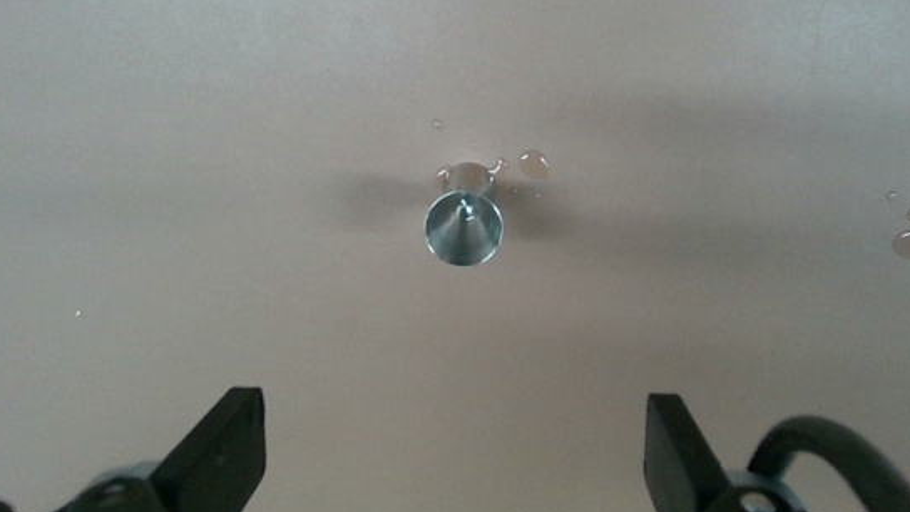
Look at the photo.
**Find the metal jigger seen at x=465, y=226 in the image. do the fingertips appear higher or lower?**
lower

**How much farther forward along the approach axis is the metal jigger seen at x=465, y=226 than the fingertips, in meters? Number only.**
0.248

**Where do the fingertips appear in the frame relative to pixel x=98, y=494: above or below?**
above

